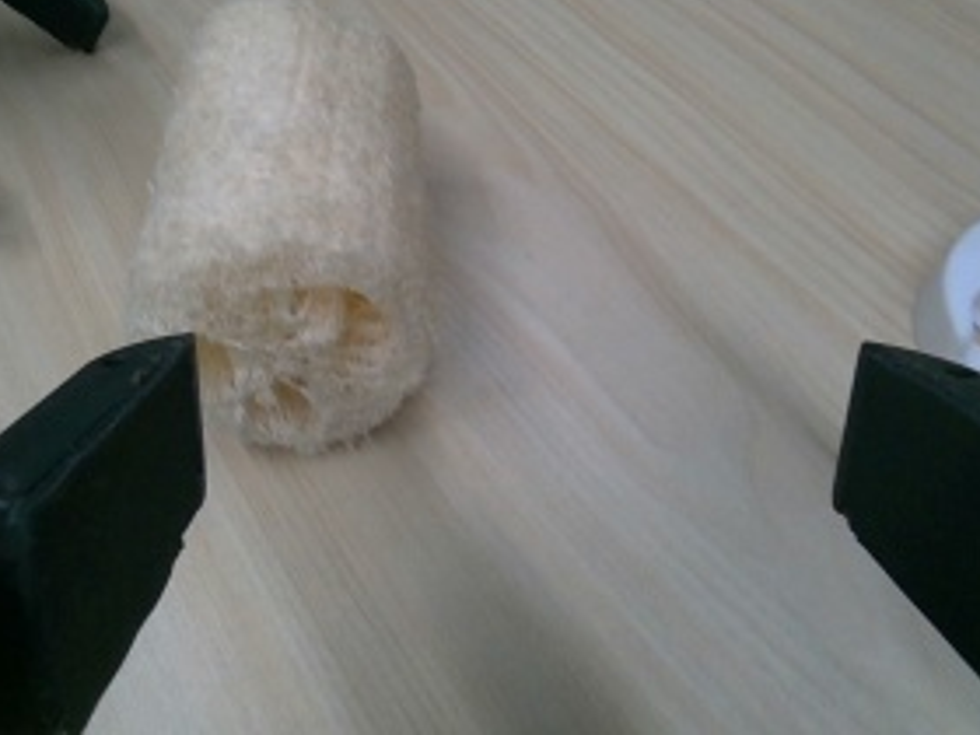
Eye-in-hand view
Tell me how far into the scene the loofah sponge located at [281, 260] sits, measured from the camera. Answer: 13.5cm
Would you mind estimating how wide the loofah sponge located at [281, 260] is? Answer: 5.4cm
